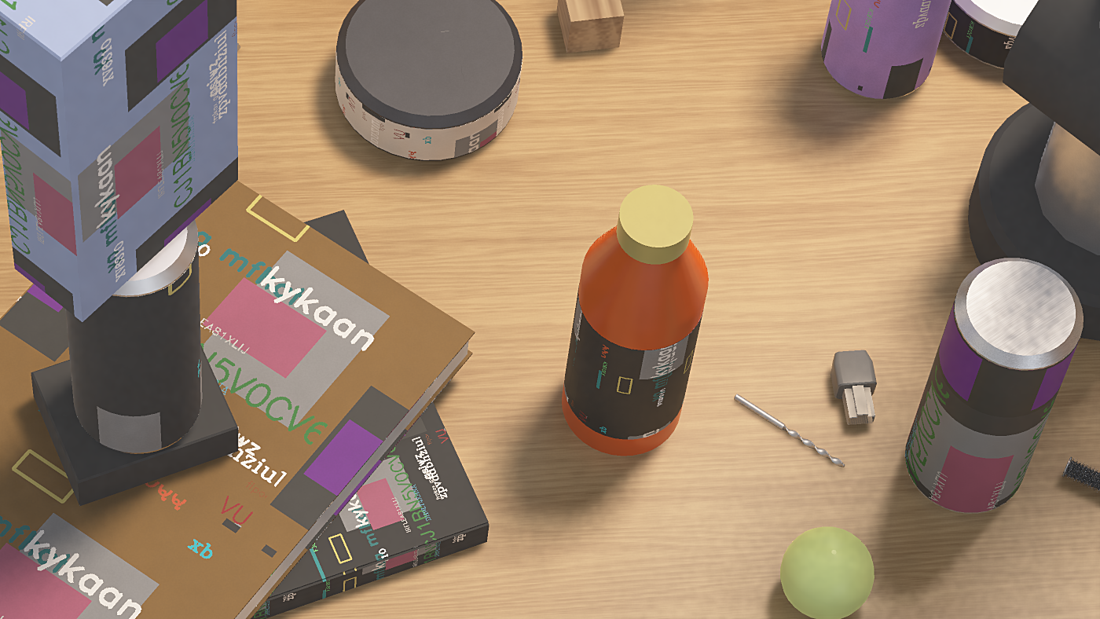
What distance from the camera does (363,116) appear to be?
156.4cm

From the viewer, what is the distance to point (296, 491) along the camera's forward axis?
1446 millimetres

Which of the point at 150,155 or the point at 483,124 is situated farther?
the point at 483,124

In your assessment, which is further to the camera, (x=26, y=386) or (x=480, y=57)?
(x=480, y=57)

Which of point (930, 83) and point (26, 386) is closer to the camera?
point (26, 386)

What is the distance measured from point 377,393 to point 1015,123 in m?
0.33

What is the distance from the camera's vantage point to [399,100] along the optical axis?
5.097ft

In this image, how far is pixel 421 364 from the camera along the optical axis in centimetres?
148.3

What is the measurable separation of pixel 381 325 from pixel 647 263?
0.15 m

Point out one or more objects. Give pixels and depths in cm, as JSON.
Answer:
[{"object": "can", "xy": [142, 354], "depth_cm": 135.3}, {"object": "plug", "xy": [855, 385], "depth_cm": 152.1}]

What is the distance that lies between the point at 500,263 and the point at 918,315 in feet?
0.62

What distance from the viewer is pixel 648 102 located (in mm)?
1606

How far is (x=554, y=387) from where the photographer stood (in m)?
1.52

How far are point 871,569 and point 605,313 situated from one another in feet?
0.53

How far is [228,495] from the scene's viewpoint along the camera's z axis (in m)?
1.44

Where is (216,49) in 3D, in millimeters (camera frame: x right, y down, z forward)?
(-121, -94, 1249)

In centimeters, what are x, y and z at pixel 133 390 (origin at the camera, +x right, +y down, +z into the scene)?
(-16.6, 3.2, 137.5)

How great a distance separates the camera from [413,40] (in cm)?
157.1
